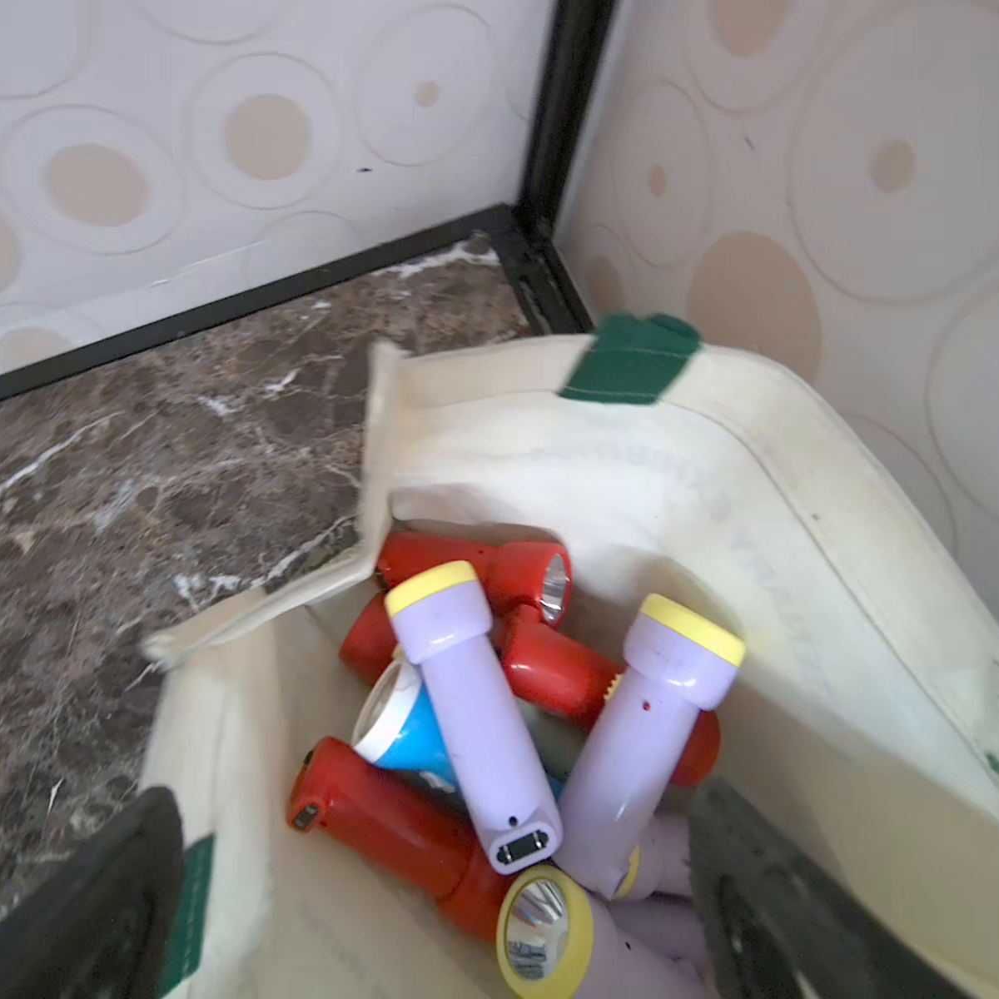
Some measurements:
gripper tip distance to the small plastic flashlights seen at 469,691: 15.3 centimetres
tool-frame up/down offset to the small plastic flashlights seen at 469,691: down 9.2 centimetres
